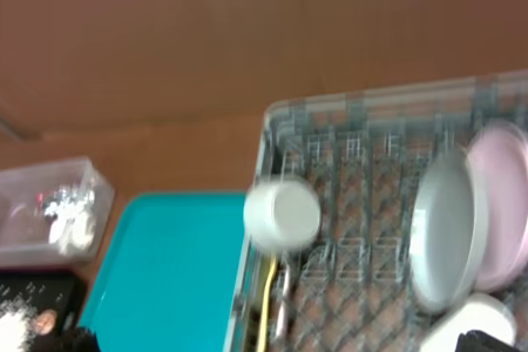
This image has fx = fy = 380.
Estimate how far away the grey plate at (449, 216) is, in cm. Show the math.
True size ~ 17.9 cm
Edges: (442, 310), (456, 149)
Apparent size = sqrt((456 - 442)**2 + (310 - 149)**2) = 162 px
Distance = focal length * true size / apparent size = 380 * 17.9 / 162 = 42.0 cm
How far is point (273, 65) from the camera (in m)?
0.710
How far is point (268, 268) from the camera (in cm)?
57.0
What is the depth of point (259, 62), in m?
0.709
